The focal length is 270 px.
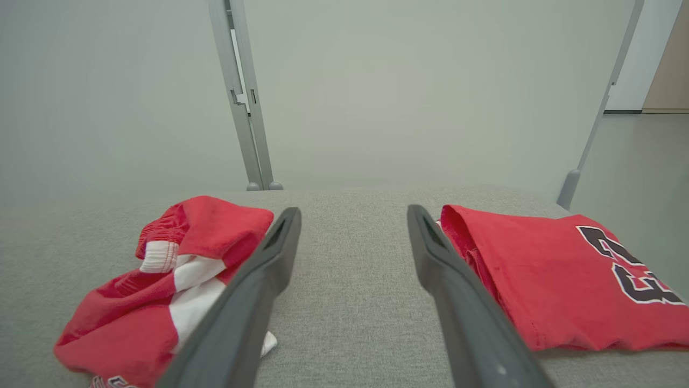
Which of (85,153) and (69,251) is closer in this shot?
(69,251)

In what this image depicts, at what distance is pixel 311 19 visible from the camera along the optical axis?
2.013 ft

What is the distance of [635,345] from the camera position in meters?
0.192

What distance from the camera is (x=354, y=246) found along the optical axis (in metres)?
0.315

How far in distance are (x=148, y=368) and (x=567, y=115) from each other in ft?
3.335

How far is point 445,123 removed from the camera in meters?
0.737

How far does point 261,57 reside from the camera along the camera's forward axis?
25.52 inches

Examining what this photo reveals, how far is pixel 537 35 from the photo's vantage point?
64.2 centimetres

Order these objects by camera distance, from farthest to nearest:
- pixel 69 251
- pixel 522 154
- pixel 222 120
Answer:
pixel 522 154 > pixel 222 120 > pixel 69 251

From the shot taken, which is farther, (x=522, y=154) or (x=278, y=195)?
(x=522, y=154)

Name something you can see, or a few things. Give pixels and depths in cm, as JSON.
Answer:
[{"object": "jersey", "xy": [559, 275], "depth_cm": 23.3}, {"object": "garment", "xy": [161, 290], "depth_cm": 17.7}]

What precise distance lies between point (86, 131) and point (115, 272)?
69.3 cm

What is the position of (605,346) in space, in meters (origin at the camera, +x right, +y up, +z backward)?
(0.199, -0.115, -0.189)

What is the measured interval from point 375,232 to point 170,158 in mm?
705

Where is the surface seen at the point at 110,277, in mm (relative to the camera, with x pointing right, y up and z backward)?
(-251, -90, -278)

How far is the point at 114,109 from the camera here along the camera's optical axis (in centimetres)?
69.5

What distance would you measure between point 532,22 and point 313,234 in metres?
0.746

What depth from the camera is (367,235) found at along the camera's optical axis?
0.333 meters
